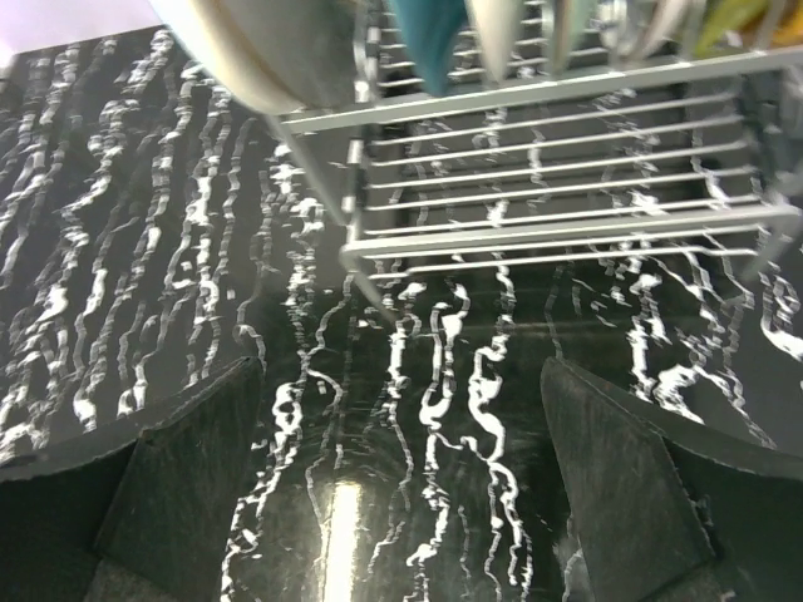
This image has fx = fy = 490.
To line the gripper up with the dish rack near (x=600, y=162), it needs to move 17.4 centimetres right.
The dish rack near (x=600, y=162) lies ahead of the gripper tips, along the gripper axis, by 29.3 centimetres.
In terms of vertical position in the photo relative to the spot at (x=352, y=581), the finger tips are further up.
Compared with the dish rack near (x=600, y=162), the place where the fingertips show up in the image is lower.
